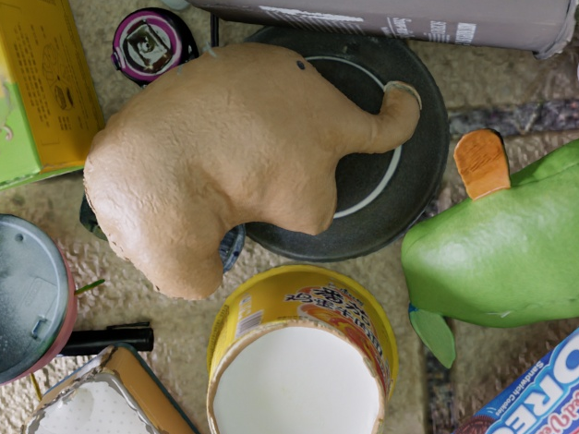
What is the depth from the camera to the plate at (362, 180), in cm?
59.6
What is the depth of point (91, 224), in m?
0.585
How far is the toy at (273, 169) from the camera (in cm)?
54.7
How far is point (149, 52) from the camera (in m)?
0.579
